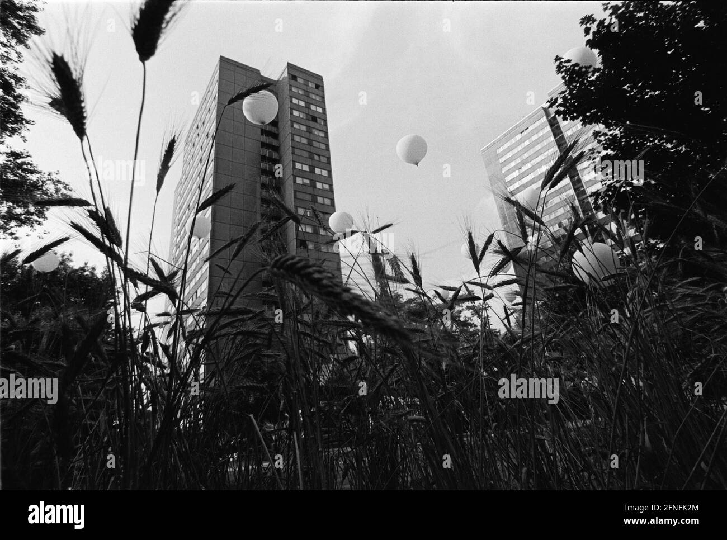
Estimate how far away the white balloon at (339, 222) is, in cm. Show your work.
Opposite edges: (328, 222), (353, 222)
Real size ≈ 29.0 cm
Apparent size = 353 - 328 = 25 px
Focal length ≈ 350 px
Distance = focal length × real size / apparent size = 350 × 29.0 / 25 = 406.0 cm
